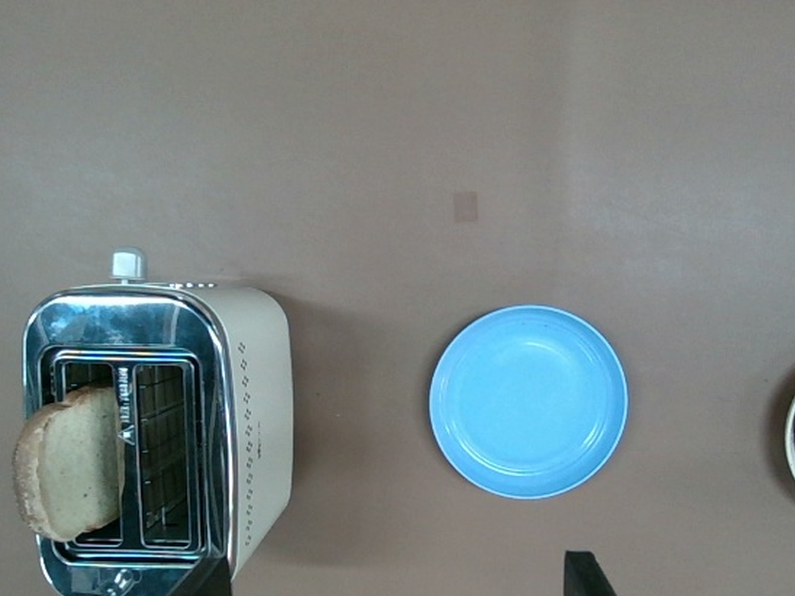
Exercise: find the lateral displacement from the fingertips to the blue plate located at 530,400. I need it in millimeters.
Measured sideways from the fingers, the position of the blue plate located at 530,400 is 106 mm right.
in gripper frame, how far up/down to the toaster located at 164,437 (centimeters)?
For the arm to point straight at the toaster located at 164,437, its up/down shift in gripper coordinates is 2.6 cm down.
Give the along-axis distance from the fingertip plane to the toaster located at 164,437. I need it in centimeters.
Only counting the approach direction, the toaster located at 164,437 is forward of the fingertip plane by 27.0 cm.
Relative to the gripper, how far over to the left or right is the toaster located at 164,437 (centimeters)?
The off-center distance of the toaster located at 164,437 from the gripper centerline is 20.2 cm left.
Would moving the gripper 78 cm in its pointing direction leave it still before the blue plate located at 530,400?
no
